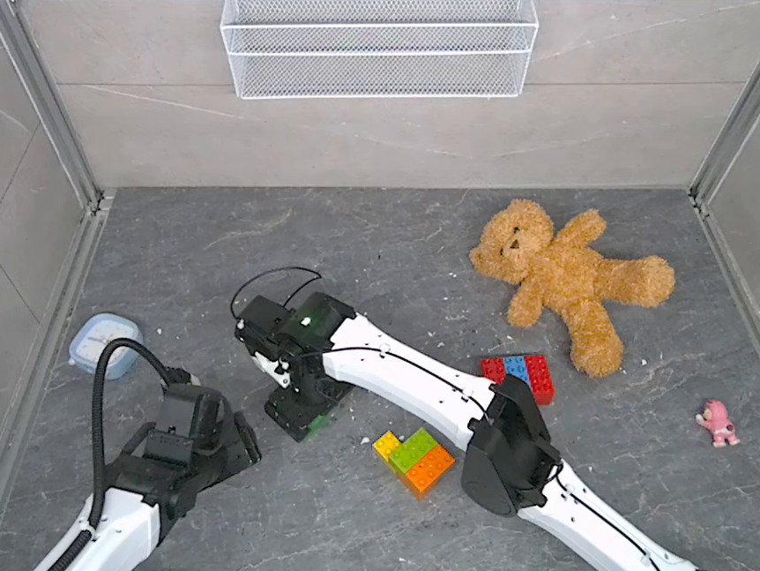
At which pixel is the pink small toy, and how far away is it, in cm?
(713, 415), 91.9 cm
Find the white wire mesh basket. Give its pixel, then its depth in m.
(466, 46), 0.900 m
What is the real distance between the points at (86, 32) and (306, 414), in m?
0.688
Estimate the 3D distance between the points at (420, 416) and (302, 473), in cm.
30.0
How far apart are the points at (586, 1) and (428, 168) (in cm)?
39.4
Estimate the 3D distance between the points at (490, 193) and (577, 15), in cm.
36.1
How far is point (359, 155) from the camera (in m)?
1.197
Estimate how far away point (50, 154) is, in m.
1.135
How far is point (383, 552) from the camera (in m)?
0.826
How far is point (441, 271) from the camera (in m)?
1.112
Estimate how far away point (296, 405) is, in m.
0.837
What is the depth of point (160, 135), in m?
1.165
